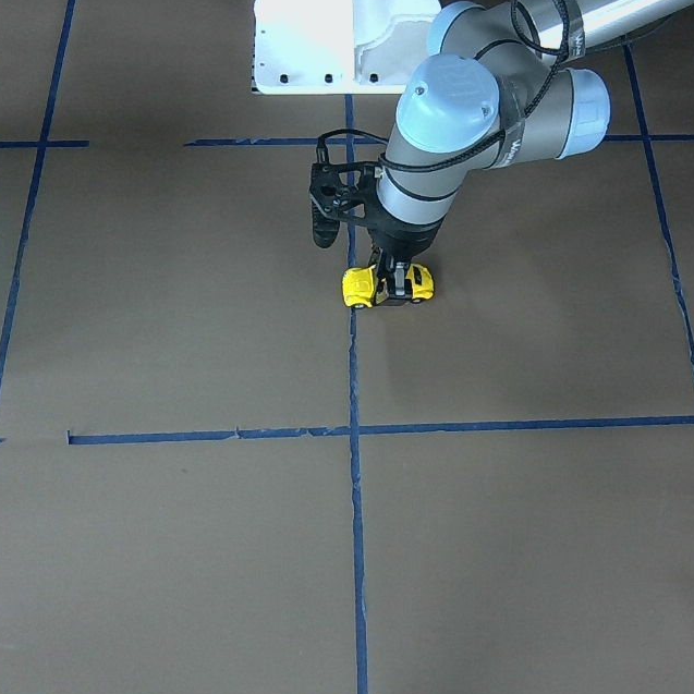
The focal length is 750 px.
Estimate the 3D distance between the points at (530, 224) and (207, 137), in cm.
43.6
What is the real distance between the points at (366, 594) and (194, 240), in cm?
46.7
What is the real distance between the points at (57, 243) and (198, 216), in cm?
17.2
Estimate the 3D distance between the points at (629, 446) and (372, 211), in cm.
39.1
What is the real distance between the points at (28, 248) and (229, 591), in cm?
48.4
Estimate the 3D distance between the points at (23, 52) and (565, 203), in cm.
76.2
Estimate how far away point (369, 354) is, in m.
0.872
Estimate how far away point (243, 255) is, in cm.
91.7
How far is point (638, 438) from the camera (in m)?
0.845
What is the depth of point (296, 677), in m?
0.728
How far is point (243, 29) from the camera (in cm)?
106.5
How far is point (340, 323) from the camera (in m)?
0.887
